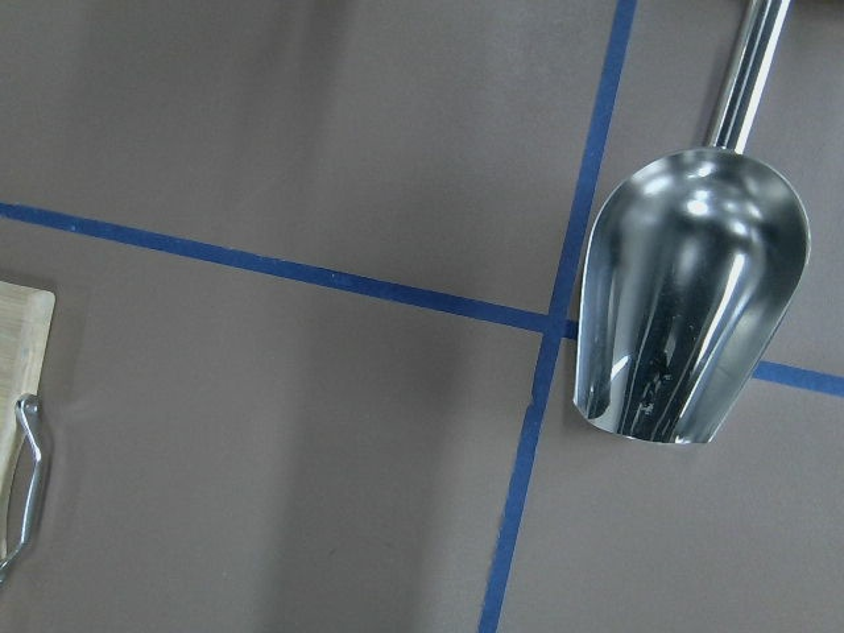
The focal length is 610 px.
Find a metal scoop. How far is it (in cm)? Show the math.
Position in the image: (687, 309)
Endpoints: (625, 180), (803, 269)
Span in pixels = sqrt((803 - 625)^2 + (269 - 180)^2) = 199 px
Physical span: about 9.0 cm
Depth = focal length * physical span / span in pixels = 610 * 9.0 / 199 = 27.6 cm
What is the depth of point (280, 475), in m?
0.35
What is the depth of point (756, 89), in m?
0.28
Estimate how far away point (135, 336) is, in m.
0.36
